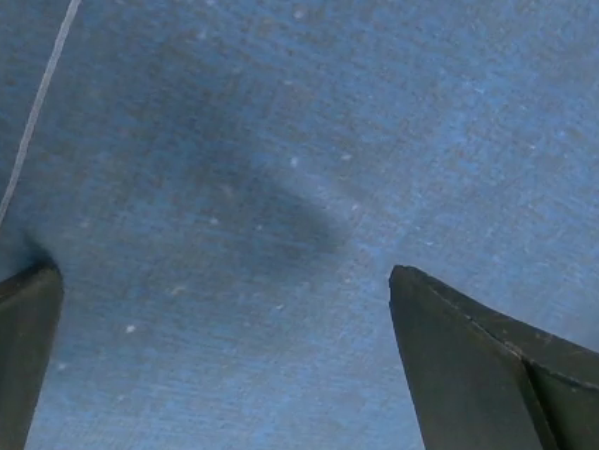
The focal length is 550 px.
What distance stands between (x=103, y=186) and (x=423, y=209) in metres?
0.093

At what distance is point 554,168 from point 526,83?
0.110ft

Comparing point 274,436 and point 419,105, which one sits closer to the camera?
point 419,105

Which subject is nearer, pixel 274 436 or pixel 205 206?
pixel 205 206

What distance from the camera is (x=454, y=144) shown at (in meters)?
0.161

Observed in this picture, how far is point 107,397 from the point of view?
170 mm

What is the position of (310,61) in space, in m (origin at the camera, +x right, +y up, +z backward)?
(0.003, 0.040, -0.135)

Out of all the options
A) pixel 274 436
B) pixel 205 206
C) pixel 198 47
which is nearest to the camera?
pixel 198 47

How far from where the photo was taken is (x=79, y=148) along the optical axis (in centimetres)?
12.7

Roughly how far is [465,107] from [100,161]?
0.099m

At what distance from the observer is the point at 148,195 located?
0.457 feet

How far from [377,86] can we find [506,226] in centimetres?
7.1

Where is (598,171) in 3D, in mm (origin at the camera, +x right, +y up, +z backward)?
(95, 17, -185)

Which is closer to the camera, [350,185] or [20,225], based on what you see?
[20,225]

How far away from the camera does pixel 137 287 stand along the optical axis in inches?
6.00

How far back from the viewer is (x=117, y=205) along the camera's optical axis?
0.452 ft

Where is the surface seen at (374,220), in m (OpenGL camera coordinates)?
(0.022, 0.001, -0.167)

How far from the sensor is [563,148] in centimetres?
17.5

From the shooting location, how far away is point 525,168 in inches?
6.86

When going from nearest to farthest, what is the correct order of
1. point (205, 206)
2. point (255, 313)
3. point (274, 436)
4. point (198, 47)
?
1. point (198, 47)
2. point (205, 206)
3. point (255, 313)
4. point (274, 436)

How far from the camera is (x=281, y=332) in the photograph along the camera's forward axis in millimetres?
179

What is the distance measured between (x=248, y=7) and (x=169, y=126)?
1.31 inches

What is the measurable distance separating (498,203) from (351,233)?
49 mm
